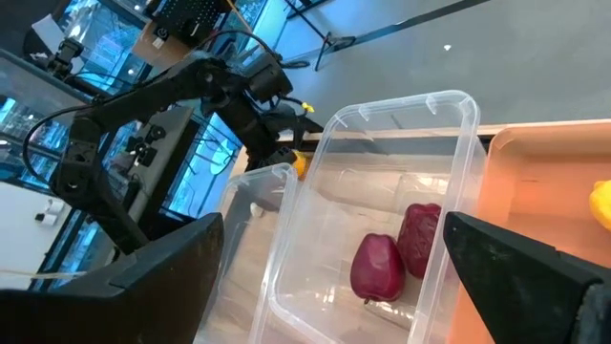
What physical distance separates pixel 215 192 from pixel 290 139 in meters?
2.321

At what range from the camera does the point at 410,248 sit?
0.338m

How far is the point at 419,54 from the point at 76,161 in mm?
1842

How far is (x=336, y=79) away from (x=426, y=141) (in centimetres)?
200.8

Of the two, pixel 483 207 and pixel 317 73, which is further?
pixel 317 73

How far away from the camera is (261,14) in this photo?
360.8 cm

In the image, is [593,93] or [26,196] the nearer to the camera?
[593,93]

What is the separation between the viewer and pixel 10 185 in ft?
8.017

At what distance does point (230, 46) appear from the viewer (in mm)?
3395

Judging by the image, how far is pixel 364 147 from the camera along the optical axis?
43.4cm

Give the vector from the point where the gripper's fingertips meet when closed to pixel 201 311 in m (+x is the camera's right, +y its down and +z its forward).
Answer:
(-0.043, 0.022, -0.019)

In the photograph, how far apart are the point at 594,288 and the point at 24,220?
135.32 inches

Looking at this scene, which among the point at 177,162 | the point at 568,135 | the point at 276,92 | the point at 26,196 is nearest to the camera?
the point at 568,135

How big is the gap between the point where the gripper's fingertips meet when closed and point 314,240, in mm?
320

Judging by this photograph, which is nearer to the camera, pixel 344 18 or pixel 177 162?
pixel 177 162

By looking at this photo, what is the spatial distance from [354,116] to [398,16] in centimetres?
210.1

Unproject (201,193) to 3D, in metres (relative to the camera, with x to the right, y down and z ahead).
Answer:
(-1.094, 0.211, 3.081)

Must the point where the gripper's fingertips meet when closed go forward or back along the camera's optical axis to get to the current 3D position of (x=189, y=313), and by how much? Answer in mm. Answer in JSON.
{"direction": "back", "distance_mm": 26}

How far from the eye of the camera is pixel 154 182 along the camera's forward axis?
903 mm

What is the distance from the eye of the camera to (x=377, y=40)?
2200 mm

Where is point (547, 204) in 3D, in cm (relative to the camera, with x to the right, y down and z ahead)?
(24.9, 3.5, 32.5)

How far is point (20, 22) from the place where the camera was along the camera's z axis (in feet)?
8.584

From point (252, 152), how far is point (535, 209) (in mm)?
426

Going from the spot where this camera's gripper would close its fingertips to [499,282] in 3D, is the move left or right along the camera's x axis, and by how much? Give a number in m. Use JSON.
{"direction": "right", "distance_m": 0.039}

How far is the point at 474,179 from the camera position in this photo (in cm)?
29.0

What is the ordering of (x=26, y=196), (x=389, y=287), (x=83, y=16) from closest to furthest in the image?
(x=389, y=287) → (x=26, y=196) → (x=83, y=16)

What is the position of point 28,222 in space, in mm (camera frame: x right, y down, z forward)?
(-2323, 408, 2509)
